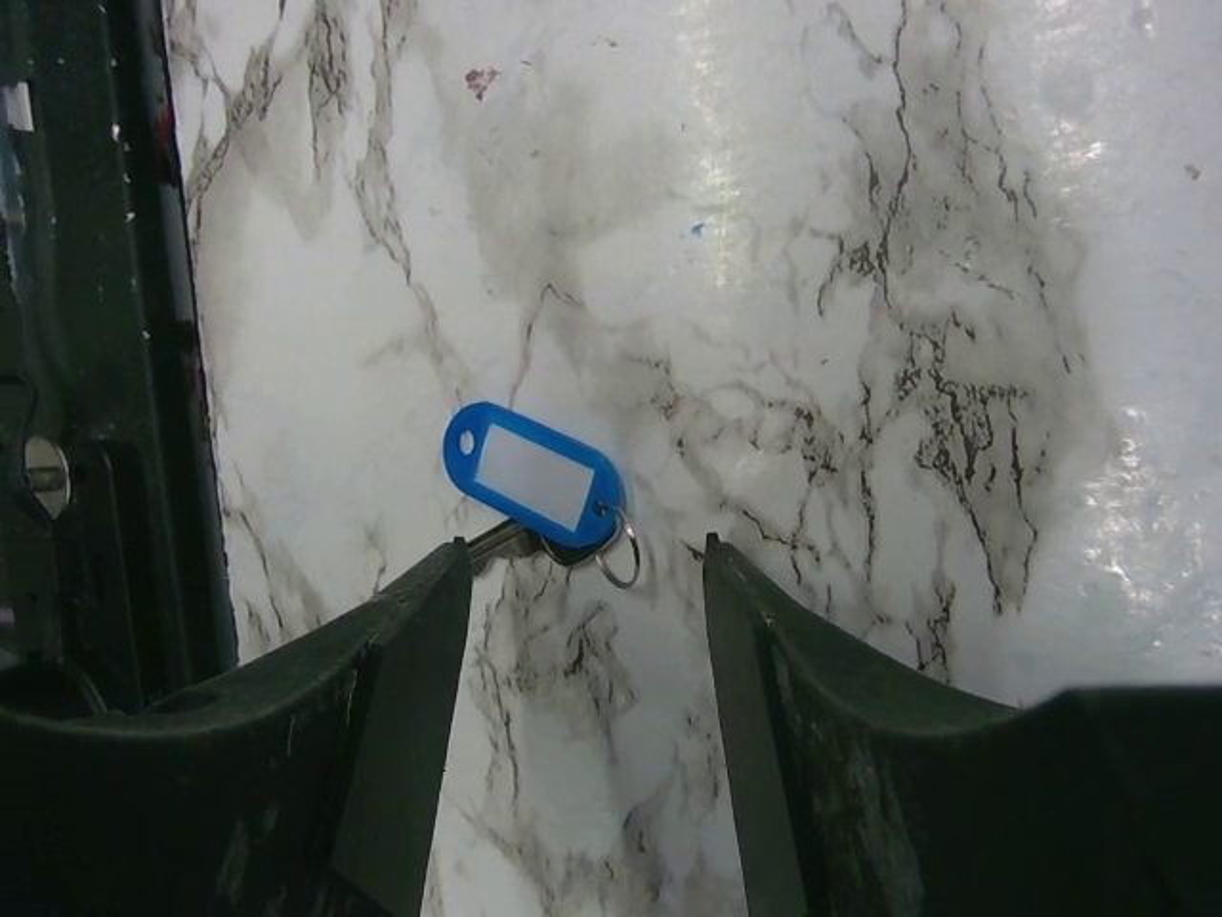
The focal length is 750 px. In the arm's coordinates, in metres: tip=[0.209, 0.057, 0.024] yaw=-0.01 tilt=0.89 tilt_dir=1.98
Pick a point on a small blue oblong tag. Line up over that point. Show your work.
Small blue oblong tag: at (524, 469)
Going straight down, the gripper lands at: (618, 548)
Offset right in the image ~ -0.023 m
Offset up in the image ~ 0.016 m
Image right, in the arm's axes = (cos(yaw), sin(yaw)) = (cos(-0.01), sin(-0.01)) = (1.000, -0.010)
Image up, in the arm's axes = (-sin(yaw), cos(yaw)) = (0.010, 1.000)
Move = offset right * image right + offset up * image up = -0.023 * (1.000, -0.010) + 0.016 * (0.010, 1.000) = (-0.023, 0.016) m
Target = tip + move = (0.209, 0.057) + (-0.023, 0.016) = (0.186, 0.073) m
Length of the move = sqrt((-0.023)**2 + 0.016**2) = 0.028 m
Lined up before moving (within 0.02 m)? 0.028 >= 0.02, so no
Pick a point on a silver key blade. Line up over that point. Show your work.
Silver key blade: at (506, 539)
Going straight down, the gripper lands at: (618, 548)
Offset right in the image ~ -0.029 m
Offset up in the image ~ 0.000 m
Image right, in the arm's axes = (cos(yaw), sin(yaw)) = (cos(-0.01), sin(-0.01)) = (1.000, -0.010)
Image up, in the arm's axes = (-sin(yaw), cos(yaw)) = (0.010, 1.000)
Move = offset right * image right + offset up * image up = -0.029 * (1.000, -0.010) + 0.000 * (0.010, 1.000) = (-0.029, 0.000) m
Target = tip + move = (0.209, 0.057) + (-0.029, 0.000) = (0.180, 0.057) m
Length of the move = sqrt((-0.029)**2 + 0.000**2) = 0.029 m
Lined up before moving (within 0.02 m)? 0.029 >= 0.02, so no
